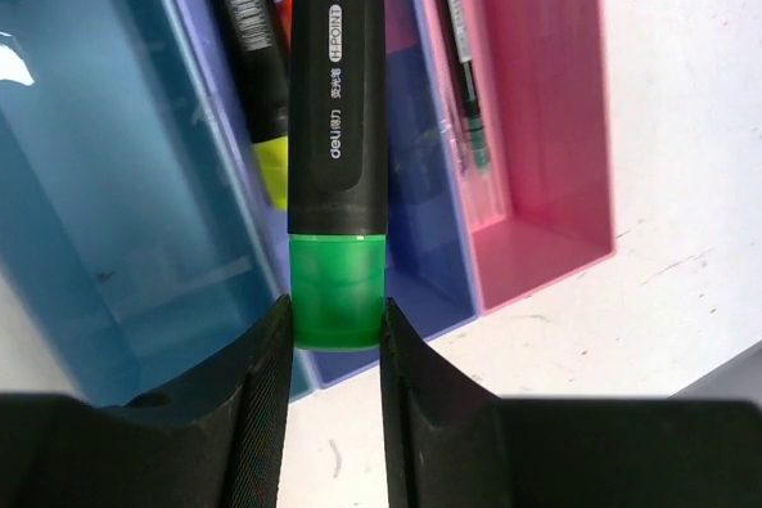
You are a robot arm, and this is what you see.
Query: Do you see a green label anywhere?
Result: no
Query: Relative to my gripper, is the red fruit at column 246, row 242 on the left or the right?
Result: no red fruit in view
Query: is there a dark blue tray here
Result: yes
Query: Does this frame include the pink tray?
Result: yes
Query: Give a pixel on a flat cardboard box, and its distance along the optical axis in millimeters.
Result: not in frame
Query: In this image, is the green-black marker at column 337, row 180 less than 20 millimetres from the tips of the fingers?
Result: no
